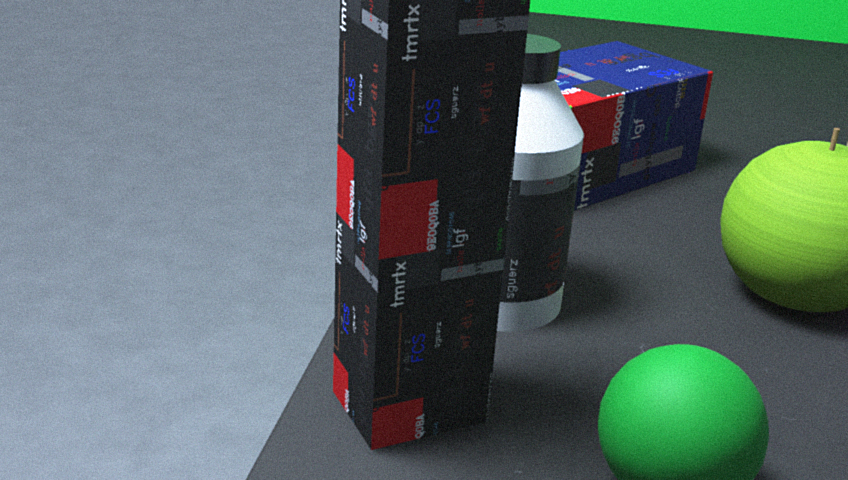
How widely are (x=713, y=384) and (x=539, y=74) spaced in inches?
5.99

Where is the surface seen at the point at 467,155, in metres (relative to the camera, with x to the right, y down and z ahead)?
(0.014, -0.028, 0.333)

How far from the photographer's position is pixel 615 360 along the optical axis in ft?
1.430

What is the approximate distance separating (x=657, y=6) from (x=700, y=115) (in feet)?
1.257

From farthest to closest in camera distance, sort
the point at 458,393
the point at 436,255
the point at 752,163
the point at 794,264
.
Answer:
the point at 752,163 > the point at 794,264 > the point at 458,393 > the point at 436,255

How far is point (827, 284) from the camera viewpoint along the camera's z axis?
447 millimetres

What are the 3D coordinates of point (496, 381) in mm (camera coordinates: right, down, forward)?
(30, 58, 417)

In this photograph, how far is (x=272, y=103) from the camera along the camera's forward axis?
2.879 meters

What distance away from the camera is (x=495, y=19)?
0.316m

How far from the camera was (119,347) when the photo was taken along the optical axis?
67.75 inches

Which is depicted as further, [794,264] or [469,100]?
[794,264]

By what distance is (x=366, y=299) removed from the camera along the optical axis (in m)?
0.352

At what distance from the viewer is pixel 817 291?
1.479 feet

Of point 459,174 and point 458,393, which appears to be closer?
point 459,174

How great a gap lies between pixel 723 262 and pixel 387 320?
245 mm

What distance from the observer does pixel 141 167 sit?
2417 mm

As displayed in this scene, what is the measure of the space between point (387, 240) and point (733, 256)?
0.211 meters

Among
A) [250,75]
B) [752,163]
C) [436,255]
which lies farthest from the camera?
[250,75]

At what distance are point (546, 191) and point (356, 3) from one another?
13.8 cm

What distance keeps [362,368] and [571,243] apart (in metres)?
0.202

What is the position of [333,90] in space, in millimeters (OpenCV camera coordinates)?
(-269, -445, 3013)

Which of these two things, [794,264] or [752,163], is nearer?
[794,264]

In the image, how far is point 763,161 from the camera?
0.469 m
